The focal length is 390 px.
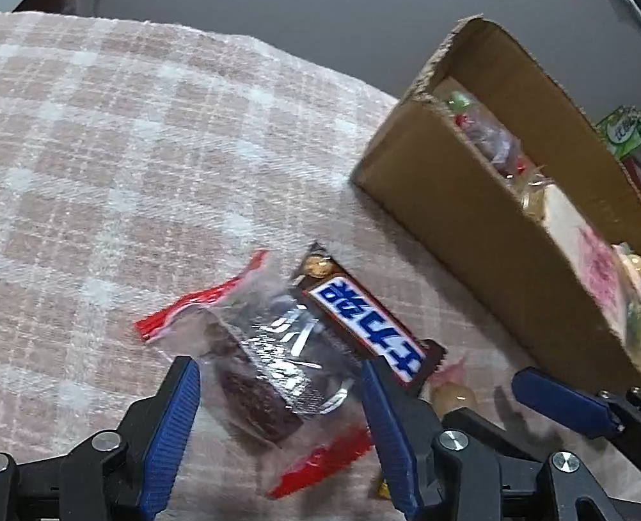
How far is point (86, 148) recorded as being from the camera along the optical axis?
0.455ft

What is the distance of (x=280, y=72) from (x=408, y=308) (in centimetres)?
14.1

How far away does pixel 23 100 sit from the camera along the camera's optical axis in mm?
131

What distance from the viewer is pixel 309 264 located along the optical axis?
0.145 meters

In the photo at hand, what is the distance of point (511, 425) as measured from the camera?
0.181 m

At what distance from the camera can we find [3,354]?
100mm

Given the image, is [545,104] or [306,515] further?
[545,104]

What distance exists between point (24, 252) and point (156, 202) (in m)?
0.057

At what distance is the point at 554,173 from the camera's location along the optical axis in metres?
0.273

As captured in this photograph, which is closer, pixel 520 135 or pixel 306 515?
pixel 306 515

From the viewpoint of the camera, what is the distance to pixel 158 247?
0.456ft

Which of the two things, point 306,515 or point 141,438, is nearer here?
point 141,438

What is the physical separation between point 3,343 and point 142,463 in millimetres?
80

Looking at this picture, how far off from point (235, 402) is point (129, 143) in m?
0.114

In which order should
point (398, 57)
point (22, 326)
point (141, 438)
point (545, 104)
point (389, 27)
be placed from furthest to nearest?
point (398, 57) → point (389, 27) → point (545, 104) → point (22, 326) → point (141, 438)

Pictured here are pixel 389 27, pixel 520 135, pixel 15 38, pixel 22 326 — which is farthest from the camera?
pixel 389 27

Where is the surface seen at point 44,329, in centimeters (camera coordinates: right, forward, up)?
(-9.5, 11.0, -2.4)

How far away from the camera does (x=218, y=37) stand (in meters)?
0.188

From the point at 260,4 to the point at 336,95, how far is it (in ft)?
1.556

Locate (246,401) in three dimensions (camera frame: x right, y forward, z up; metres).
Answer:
(-0.024, 0.126, -0.048)

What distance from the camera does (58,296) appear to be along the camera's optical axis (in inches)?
4.57

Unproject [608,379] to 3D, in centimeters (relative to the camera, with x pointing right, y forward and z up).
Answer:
(16.4, 17.0, -6.5)

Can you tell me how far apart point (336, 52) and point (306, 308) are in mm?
638
